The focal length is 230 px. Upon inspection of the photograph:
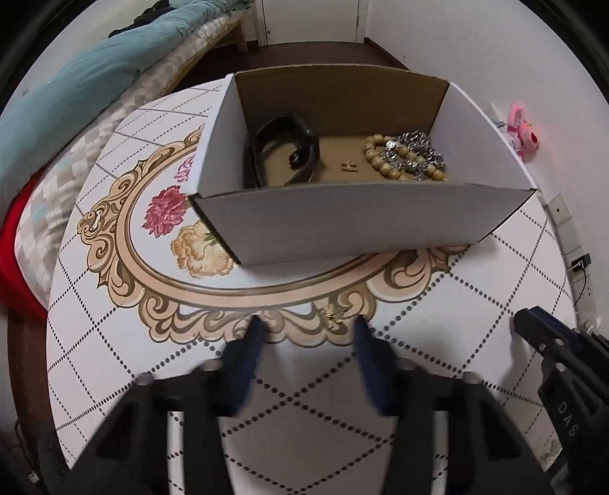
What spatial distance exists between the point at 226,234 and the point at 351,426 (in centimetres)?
12.1

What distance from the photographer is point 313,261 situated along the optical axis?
141 millimetres

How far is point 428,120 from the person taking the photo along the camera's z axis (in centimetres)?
16.3

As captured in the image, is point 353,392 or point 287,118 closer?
point 353,392

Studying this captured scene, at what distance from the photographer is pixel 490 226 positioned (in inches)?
4.65

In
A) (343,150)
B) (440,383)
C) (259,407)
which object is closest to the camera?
(440,383)

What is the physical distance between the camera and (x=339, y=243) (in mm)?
124

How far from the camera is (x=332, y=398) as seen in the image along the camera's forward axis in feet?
0.363

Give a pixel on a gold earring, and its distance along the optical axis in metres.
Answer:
[332,314], 0.129 metres

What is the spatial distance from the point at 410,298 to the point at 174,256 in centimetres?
15.7

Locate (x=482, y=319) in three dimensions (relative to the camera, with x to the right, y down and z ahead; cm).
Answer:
(12.0, 4.1, 12.3)

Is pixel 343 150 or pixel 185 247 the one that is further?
pixel 343 150

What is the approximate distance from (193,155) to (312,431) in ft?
0.761

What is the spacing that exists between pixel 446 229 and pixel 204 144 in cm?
13.4

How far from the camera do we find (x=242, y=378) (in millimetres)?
76

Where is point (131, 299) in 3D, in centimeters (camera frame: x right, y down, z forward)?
(-12.7, 2.9, 13.2)

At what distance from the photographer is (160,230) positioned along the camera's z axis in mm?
153

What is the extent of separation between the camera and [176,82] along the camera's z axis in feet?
1.487
